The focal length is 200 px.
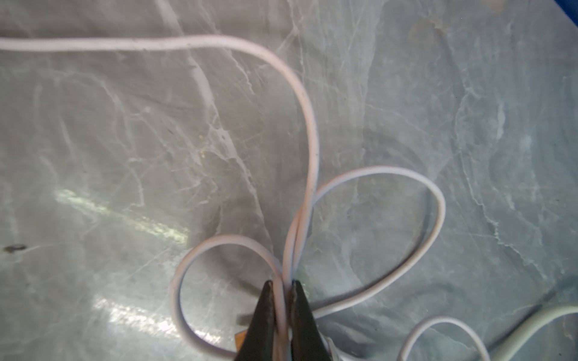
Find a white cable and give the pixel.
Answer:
[309, 140]

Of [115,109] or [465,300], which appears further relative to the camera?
[465,300]

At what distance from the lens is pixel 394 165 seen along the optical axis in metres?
0.132

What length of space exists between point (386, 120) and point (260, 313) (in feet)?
0.400

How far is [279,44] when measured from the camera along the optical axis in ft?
0.367

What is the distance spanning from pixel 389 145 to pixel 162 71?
135 millimetres

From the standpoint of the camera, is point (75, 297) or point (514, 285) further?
point (514, 285)

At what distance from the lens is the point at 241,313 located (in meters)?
0.116

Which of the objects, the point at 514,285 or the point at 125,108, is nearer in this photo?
the point at 125,108

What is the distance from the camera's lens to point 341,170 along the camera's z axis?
124 millimetres

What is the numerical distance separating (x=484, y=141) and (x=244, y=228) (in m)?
0.180

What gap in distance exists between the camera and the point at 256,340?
62 millimetres

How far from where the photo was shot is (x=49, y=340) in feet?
0.317

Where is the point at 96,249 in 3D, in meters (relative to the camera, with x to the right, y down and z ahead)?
(-0.091, 0.034, 0.099)

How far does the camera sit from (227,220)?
111 millimetres

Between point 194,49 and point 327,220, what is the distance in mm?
114

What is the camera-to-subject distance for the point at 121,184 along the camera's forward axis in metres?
0.099

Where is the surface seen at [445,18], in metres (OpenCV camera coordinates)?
(0.109, -0.098, 0.134)
